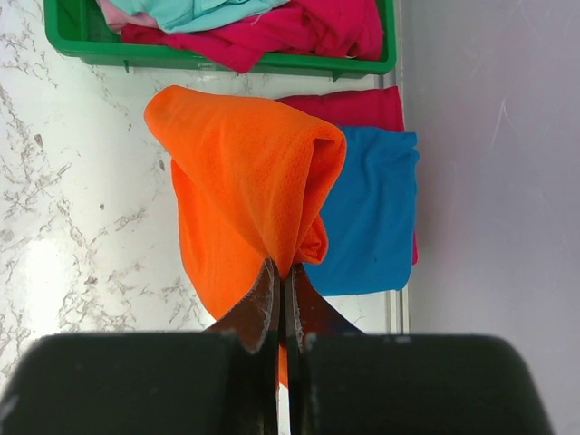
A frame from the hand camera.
**Question:** how far point column 377, row 23 from point column 39, row 30
(A) 14.5 inches
(B) 38.7 inches
(C) 23.7 inches
**Answer:** (A) 14.5 inches

**Question:** What's the depth of point column 285, row 304 in this frame?
(A) 3.9 inches
(B) 1.9 inches
**Answer:** (A) 3.9 inches

**Question:** For this image, determine the depth of point column 220, row 33.
(A) 14.0 inches
(B) 6.6 inches
(C) 9.6 inches
**Answer:** (A) 14.0 inches

**Question:** whats closer to the camera point column 39, row 30 or point column 555, row 40
(A) point column 39, row 30
(B) point column 555, row 40
**Answer:** (B) point column 555, row 40

**Question:** Let me know the depth of point column 498, row 156.
(A) 14.3 inches
(B) 25.7 inches
(C) 46.1 inches
**Answer:** (A) 14.3 inches

**Question:** Point column 462, row 226 — depth?
(A) 78.1 inches
(B) 35.7 inches
(C) 170.6 inches
(D) 16.4 inches
**Answer:** (D) 16.4 inches

**Question:** How far away does point column 377, row 23 sit from the point where this was shot?
(A) 33.5 inches
(B) 15.0 inches
(C) 22.4 inches
**Answer:** (B) 15.0 inches

**Question:** So how far is point column 498, row 156 from point column 220, row 33?
(A) 3.8 inches
(B) 2.2 inches
(C) 12.3 inches
(D) 6.9 inches
**Answer:** (C) 12.3 inches

